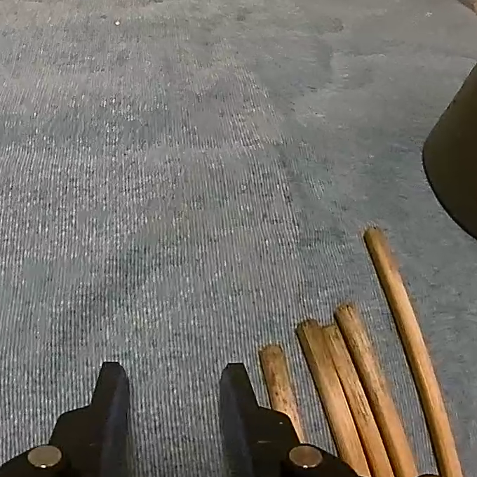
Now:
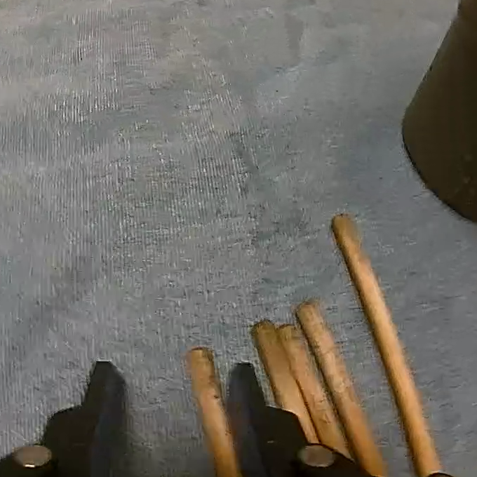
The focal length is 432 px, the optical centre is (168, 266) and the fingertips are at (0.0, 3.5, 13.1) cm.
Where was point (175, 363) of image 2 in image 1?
[227, 357]
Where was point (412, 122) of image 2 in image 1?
[433, 147]
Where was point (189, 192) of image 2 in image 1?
[238, 196]
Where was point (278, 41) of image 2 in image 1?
[311, 61]
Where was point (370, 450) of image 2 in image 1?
[401, 442]
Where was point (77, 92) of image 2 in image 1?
[125, 92]
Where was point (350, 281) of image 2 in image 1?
[380, 288]
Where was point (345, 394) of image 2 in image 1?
[380, 390]
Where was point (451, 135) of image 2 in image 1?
[471, 162]
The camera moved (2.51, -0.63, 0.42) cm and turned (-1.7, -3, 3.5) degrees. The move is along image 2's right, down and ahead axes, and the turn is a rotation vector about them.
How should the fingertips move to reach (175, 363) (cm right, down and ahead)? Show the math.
Same point in image 1: (227, 357)
Lens distortion: small
With the camera's turn undone = (227, 357) rotated by (1.7, 3, -3.5) degrees = (255, 340)
Shift in x = 255 - 175 = 80 px
Pixels from centre = 255 - 168 = 87 px
Depth = (focal length · move right - pixels from centre · move ahead) / shift = (432 · 2.51 - 87 · 0.42) / 80 = (1084.32 - 36.54) / 80 = 1047.78 / 80 = 13.1 cm
Right of the camera = (x - centre x) · depth / focal length = (175 - 168) · 13.1 / 432 = 0.2 cm
Down from the camera = (y - centre y) · depth / focal length = (363 - 266) · 13.1 / 432 = 2.9 cm
From the fingertips = (right, down, depth) - fingertips = (0.2, 2.9, 13.1) - (0.0, 3.5, 13.1) = (0.2, -0.6, 0.0) cm
If I closed now, would that point be between the fingertips? yes
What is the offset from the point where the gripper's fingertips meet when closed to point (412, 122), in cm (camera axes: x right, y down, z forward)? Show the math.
Same point in image 1: (433, 147)
Lens distortion: too large to triangulate
Estimated depth ≈ 15.6 cm
Right of the camera ≈ 10.5 cm
Down from the camera ≈ -6.2 cm
From the fingertips = (right, down, depth) - fingertips = (10.5, -6.2, 15.6) - (0.0, 3.5, 13.1) = (10.5, -9.7, 2.5) cm
If I closed now, would that point be between the fingertips? no
